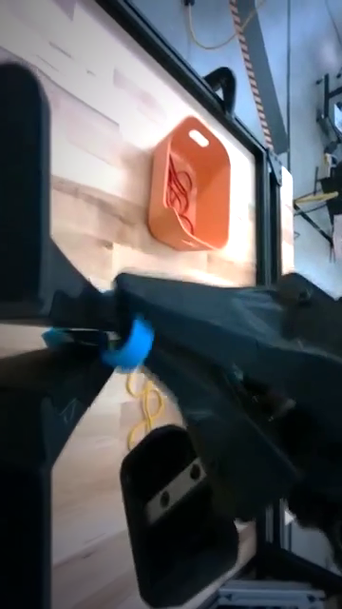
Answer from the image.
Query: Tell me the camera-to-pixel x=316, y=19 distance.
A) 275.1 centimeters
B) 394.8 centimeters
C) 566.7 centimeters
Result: B
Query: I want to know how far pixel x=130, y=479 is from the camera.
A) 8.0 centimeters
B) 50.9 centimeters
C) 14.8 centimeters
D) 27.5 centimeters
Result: C
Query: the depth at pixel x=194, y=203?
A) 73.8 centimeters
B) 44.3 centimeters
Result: B
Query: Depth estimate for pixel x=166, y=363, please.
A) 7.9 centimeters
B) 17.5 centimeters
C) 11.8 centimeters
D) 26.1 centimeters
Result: A
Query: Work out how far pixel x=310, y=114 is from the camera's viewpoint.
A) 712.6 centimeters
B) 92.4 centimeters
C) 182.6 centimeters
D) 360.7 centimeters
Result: D
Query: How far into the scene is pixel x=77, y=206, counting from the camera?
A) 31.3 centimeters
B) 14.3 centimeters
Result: A
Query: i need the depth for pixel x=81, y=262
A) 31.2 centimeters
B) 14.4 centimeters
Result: A
